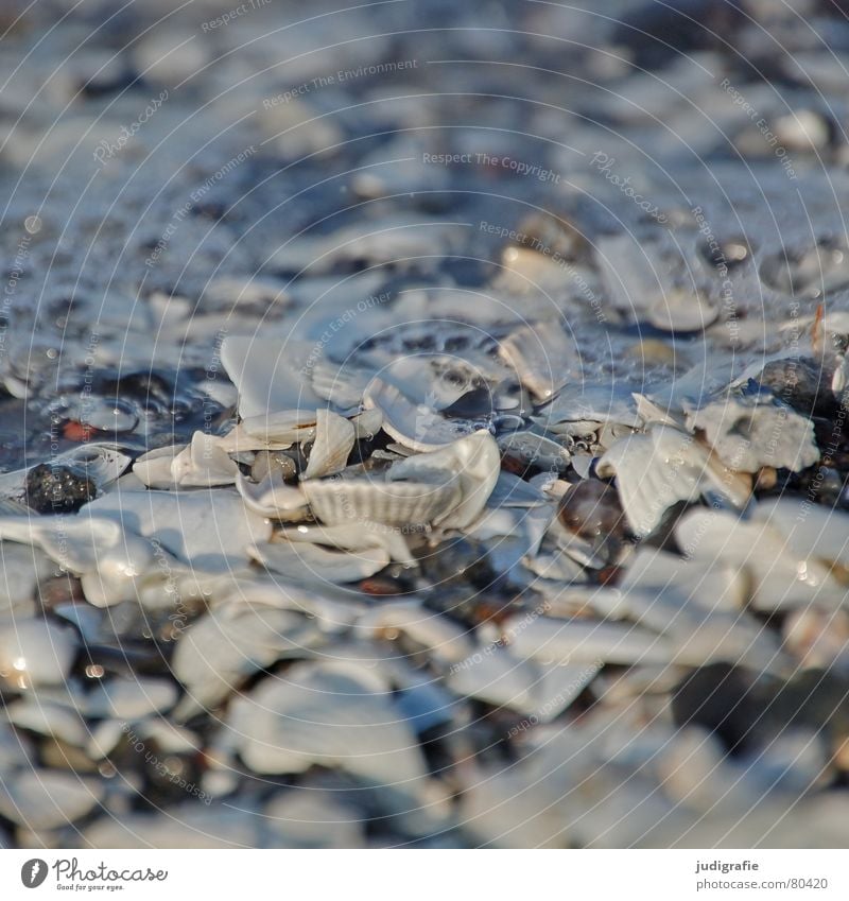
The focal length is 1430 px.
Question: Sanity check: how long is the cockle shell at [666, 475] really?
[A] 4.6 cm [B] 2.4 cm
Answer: B

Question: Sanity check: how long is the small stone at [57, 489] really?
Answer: 1.1 cm

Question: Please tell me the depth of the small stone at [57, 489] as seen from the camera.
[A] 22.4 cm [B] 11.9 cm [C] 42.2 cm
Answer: A

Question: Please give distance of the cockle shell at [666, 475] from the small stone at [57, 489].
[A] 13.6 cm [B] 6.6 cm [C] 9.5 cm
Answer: C

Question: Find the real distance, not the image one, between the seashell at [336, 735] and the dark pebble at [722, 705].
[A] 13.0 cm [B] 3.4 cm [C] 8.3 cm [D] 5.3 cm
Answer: D

